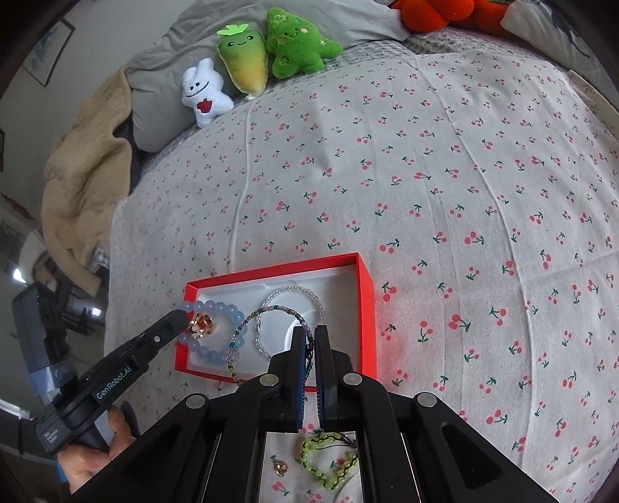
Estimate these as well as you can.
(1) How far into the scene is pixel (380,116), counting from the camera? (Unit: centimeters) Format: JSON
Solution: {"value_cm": 25.4}
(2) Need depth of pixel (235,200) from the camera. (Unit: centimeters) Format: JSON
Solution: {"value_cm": 31.6}
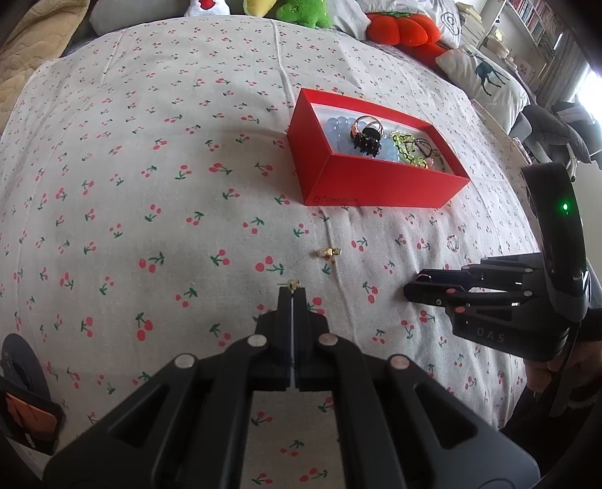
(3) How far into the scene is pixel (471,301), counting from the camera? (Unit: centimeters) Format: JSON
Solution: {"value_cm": 11.5}
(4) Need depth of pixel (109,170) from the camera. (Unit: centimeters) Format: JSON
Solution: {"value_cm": 14.6}
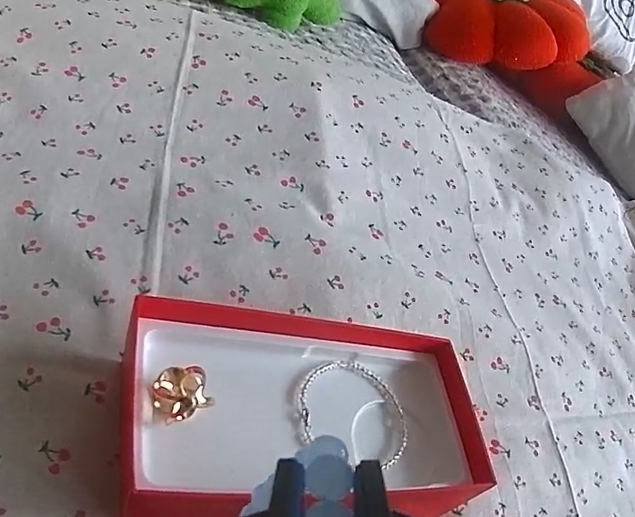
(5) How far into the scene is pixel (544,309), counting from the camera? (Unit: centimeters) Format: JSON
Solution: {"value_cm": 45.7}
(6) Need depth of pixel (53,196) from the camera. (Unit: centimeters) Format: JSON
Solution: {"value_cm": 28.7}
